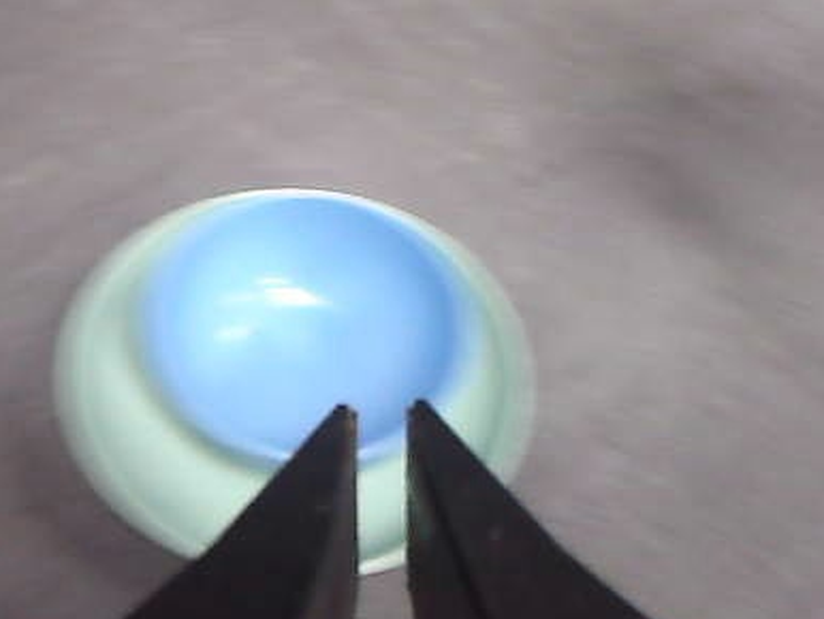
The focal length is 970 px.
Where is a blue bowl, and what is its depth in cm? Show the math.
Position in the image: (297, 304)
Endpoints: (137, 326), (477, 326)
Apparent span = 477 − 137 = 340 px
Actual span ≈ 15.1 cm
Distance = focal length × actual span / apparent span = 970 × 15.1 / 340 = 43.1 cm
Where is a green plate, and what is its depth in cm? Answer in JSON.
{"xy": [176, 485], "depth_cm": 39.4}
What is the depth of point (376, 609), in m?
0.385
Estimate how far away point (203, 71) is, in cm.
59.0
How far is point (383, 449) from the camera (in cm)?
41.6
